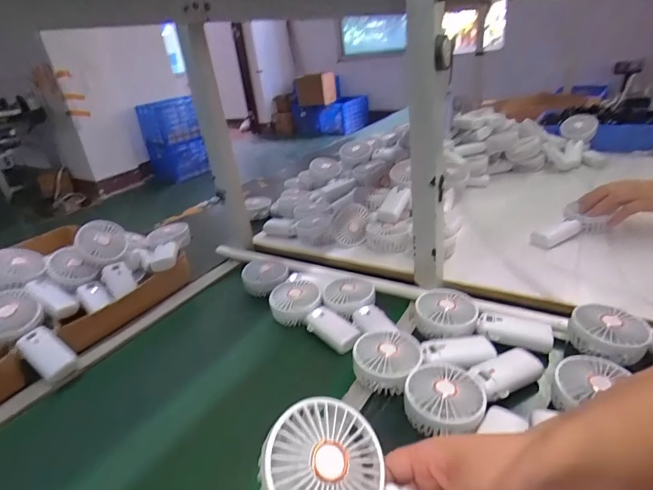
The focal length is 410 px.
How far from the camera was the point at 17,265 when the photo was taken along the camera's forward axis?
70.7cm

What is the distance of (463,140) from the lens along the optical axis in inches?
41.57

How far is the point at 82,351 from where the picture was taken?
25.61 inches

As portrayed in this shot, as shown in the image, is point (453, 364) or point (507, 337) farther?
point (507, 337)

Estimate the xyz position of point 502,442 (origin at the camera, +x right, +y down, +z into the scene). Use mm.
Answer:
(131, 147, 303)

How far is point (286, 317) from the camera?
0.684 metres

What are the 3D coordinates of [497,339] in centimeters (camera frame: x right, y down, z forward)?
(23.4, 12.9, 55.9)

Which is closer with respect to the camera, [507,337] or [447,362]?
[447,362]

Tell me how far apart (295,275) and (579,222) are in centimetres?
52.6

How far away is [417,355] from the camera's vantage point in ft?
1.728

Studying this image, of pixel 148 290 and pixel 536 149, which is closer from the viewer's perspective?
pixel 148 290

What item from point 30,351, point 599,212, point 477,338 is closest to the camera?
point 477,338

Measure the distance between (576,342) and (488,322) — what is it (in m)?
0.111

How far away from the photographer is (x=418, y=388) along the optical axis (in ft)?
1.546

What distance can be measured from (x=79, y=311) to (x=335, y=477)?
2.053ft

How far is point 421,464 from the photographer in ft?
1.019

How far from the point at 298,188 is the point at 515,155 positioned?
1.888 ft

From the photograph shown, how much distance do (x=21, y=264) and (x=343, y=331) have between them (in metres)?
0.572

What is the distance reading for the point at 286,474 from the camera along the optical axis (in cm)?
27.3

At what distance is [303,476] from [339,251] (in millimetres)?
565

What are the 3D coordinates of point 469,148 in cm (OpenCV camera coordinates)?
(35.9, -24.3, 102.6)

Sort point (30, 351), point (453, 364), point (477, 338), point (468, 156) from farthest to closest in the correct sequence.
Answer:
point (468, 156) → point (30, 351) → point (477, 338) → point (453, 364)

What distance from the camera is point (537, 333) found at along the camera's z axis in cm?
55.2
